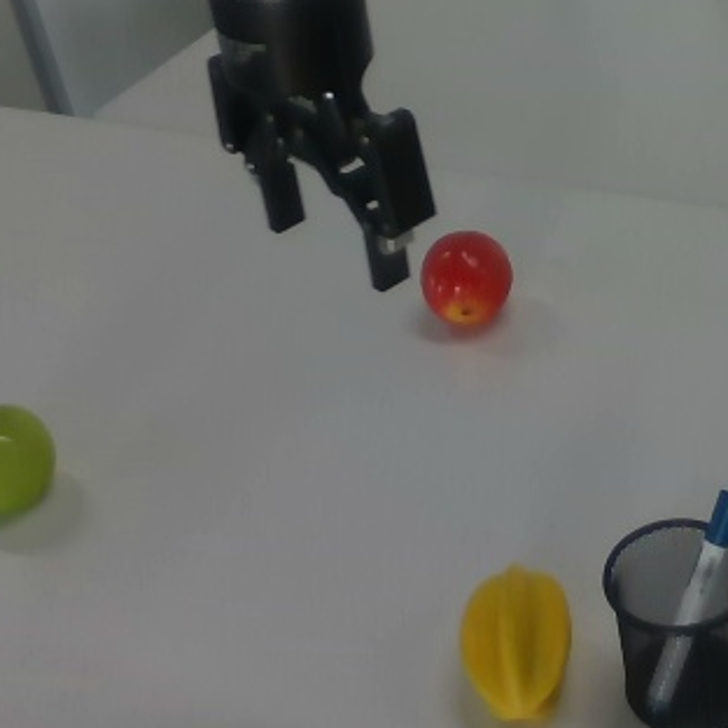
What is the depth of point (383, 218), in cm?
69.8
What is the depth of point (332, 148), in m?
0.706
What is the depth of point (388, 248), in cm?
72.1
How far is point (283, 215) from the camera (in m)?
0.796
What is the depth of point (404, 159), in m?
0.690
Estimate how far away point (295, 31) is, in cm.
66.3
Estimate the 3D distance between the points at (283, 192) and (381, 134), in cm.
13.5
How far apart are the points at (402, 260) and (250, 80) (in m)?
0.121
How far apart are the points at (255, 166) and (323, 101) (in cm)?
9.7
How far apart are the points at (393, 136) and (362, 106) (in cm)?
3.0
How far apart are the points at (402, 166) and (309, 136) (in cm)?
5.3
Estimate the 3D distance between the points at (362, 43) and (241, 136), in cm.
12.1
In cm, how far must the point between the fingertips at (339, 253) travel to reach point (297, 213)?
4.5
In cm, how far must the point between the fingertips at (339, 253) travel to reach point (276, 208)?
4.7
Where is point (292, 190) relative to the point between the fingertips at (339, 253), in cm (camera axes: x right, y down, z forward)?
-2.9, -3.5, 1.9
